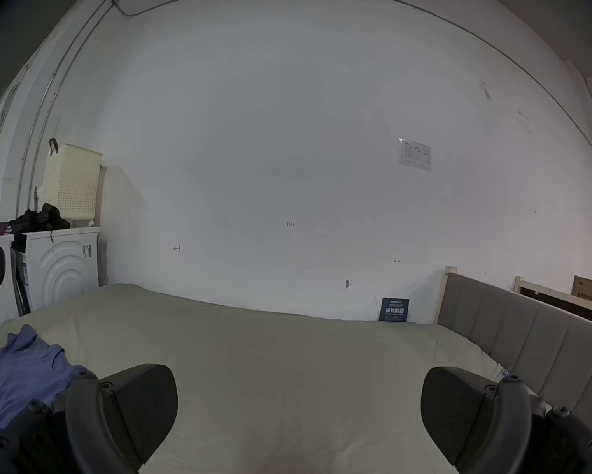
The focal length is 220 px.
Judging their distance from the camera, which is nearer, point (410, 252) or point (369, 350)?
point (369, 350)

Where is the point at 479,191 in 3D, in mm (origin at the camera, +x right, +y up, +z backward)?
(1203, 335, -1123)

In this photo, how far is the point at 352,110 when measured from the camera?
3.679 ft

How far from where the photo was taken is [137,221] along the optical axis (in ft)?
3.787

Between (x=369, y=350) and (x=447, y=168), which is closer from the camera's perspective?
(x=369, y=350)

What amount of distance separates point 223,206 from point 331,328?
2.737 feet

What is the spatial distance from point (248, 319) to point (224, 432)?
2.097ft

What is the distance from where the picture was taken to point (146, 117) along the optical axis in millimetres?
1131

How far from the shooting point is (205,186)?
1.142m

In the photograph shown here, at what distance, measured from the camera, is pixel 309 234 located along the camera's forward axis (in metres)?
1.144

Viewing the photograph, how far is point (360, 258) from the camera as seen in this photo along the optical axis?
114.6 centimetres

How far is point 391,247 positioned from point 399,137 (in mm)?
644

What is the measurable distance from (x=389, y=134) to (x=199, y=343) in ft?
4.510

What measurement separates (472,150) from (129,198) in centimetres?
226.0

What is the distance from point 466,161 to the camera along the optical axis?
1119 mm

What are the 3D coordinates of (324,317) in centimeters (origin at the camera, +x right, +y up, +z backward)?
(15.9, -44.2, -115.5)

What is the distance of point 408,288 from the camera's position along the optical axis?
1.146 m

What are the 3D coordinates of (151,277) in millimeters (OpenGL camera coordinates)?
(-888, -227, -1162)

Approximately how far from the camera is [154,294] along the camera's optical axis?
106.9 centimetres

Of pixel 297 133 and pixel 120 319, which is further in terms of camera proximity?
pixel 297 133

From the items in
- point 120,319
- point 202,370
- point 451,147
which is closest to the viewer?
point 202,370

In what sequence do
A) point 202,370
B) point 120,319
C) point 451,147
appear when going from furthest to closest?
point 451,147
point 120,319
point 202,370

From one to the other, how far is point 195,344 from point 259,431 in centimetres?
41.8
